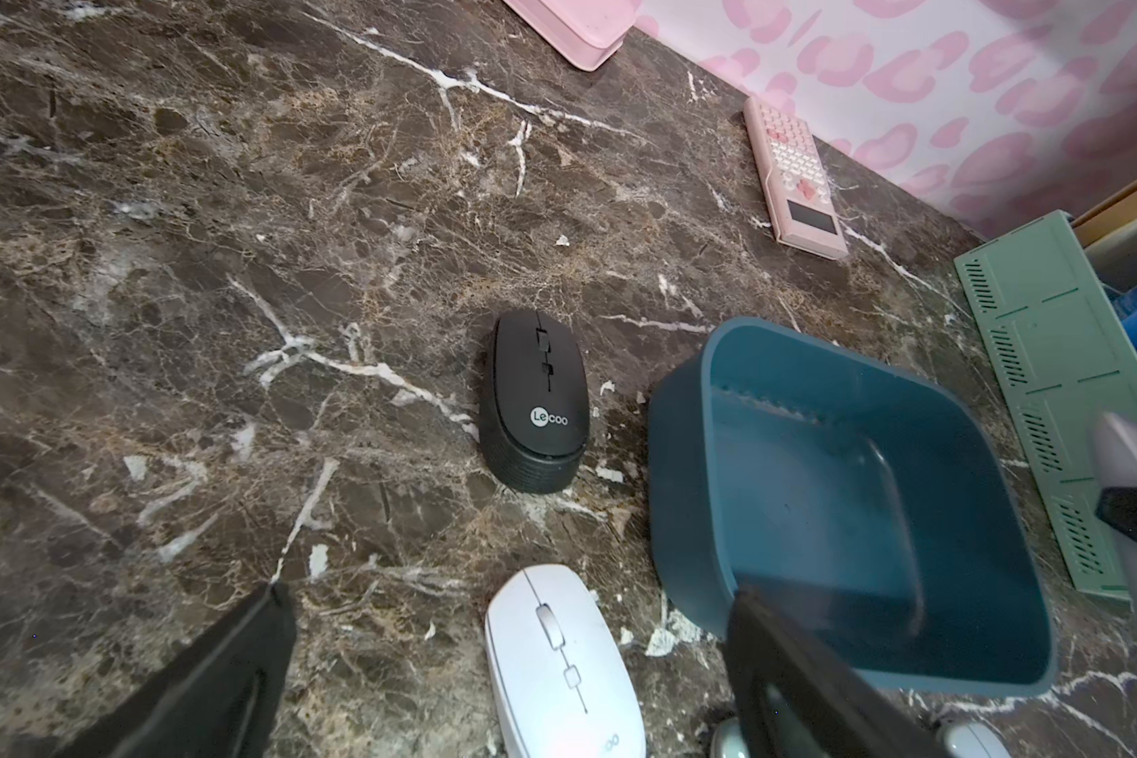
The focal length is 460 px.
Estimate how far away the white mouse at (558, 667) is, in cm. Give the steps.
Physical size ~ 5.8 cm
Edges: (492, 681), (620, 655)
Size in pixels = sqrt((620 - 492)**2 + (681 - 655)**2) = 131 px
Distance = focal length * physical size / size in pixels = 460 * 5.8 / 131 = 20.4 cm
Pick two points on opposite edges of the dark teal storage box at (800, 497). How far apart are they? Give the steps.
Physical size ~ 24.9 cm
Edges: (649, 450), (1034, 571)
Size in pixels = sqrt((1034 - 649)**2 + (571 - 450)**2) = 404 px
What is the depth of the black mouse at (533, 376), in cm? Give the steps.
Physical size ~ 9.5 cm
Edges: (533, 309), (533, 492)
Size in pixels = 492 - 309 = 183 px
Distance = focal length * physical size / size in pixels = 460 * 9.5 / 183 = 23.9 cm
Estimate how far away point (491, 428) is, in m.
0.230
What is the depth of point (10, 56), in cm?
22.9
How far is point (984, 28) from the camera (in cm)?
43.1
